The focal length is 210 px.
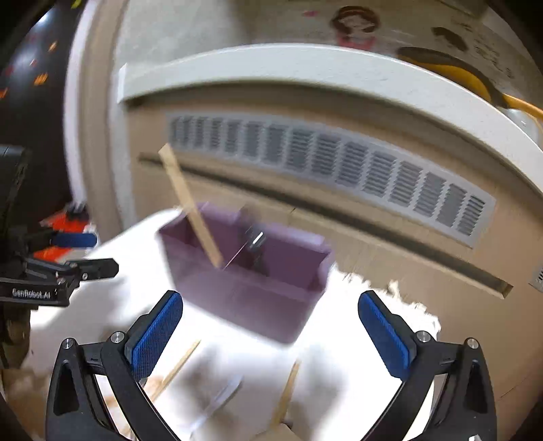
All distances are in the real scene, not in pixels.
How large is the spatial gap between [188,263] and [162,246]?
3.9 centimetres

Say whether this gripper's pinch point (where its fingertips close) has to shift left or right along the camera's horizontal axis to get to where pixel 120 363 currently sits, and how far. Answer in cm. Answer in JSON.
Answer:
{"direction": "left", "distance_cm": 5.4}

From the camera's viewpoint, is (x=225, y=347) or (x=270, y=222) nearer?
(x=225, y=347)

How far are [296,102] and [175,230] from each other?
0.736 ft

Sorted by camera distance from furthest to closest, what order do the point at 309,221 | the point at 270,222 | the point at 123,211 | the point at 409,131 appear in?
1. the point at 123,211
2. the point at 270,222
3. the point at 309,221
4. the point at 409,131

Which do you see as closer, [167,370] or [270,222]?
[167,370]

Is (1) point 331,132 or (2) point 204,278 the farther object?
(1) point 331,132

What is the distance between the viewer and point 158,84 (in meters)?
0.29

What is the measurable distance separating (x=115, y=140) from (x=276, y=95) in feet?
1.51

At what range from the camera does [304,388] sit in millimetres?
171

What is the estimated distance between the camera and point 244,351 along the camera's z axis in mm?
205

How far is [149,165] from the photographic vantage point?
0.44m

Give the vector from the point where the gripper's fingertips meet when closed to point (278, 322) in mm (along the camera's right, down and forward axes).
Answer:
(6, 59, 73)

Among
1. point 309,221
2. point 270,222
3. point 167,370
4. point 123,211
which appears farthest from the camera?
point 123,211

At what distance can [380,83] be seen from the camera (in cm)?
16.4

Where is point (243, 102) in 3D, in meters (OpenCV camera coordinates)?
(-0.041, -0.191, 0.271)

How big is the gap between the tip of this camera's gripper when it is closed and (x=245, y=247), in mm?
102

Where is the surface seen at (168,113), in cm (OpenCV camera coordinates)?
(-20.9, -23.9, 34.2)

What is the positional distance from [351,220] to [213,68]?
0.31 meters

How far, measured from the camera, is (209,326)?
225mm

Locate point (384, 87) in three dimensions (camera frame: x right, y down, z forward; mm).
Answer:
(125, -157, 164)

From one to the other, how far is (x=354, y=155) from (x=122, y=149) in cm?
57.3

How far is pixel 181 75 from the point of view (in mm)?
264

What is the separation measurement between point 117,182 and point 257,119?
46.0cm

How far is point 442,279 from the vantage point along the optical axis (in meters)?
0.24

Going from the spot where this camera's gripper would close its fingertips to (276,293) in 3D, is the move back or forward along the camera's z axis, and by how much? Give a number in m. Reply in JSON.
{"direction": "forward", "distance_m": 0.051}

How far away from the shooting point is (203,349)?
7.76 inches
